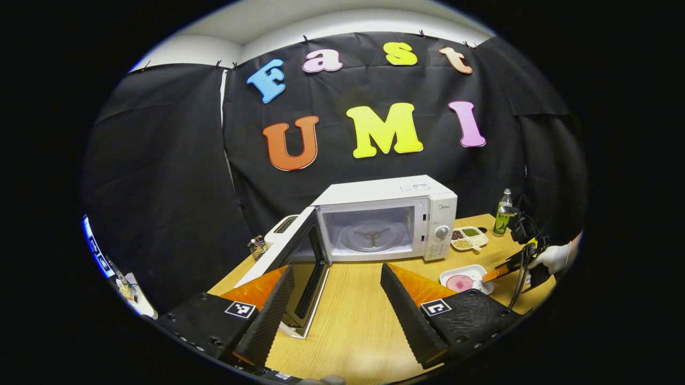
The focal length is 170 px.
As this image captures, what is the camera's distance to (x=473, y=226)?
1.883 ft

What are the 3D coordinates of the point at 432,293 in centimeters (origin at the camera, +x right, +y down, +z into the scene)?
(6.0, 7.4, 8.4)

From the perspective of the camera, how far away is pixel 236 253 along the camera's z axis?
838 millimetres

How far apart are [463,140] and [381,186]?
1.840ft

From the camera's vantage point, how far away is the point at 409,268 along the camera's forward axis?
17.78 inches

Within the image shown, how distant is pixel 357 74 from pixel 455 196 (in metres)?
0.808

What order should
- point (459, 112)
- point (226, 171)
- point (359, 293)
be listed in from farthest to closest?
point (226, 171)
point (459, 112)
point (359, 293)

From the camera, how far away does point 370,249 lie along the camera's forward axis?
0.535m

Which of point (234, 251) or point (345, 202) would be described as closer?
point (345, 202)

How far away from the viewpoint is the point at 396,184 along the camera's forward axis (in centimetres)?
55.5

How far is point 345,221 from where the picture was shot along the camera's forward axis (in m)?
0.672

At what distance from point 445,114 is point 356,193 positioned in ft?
2.229

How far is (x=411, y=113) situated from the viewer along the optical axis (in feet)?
2.318

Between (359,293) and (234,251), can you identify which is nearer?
(359,293)

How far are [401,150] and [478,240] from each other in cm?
56.8

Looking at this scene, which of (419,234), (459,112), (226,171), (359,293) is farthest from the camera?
(226,171)

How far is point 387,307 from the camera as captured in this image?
1.055 ft

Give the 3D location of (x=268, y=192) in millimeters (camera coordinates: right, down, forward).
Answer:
(-395, -14, 868)

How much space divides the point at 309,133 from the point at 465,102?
0.861 m

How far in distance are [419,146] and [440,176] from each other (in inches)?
7.85

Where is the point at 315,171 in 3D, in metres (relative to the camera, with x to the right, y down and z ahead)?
(-0.130, -0.129, 0.827)

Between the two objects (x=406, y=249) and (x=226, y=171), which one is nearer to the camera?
(x=406, y=249)

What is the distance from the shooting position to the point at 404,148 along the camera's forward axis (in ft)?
2.471
